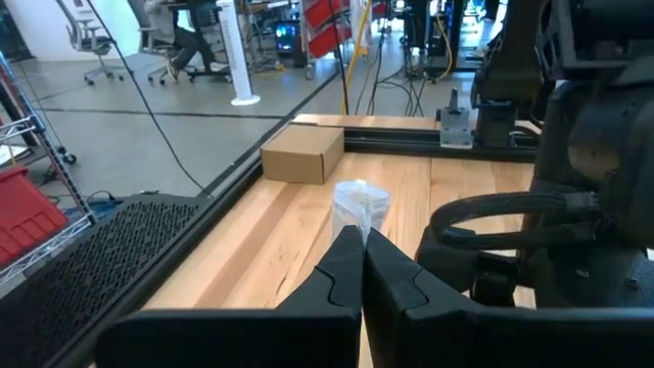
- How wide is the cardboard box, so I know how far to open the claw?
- Somewhere near 0.128 m.
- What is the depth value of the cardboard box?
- Close to 0.497 m.
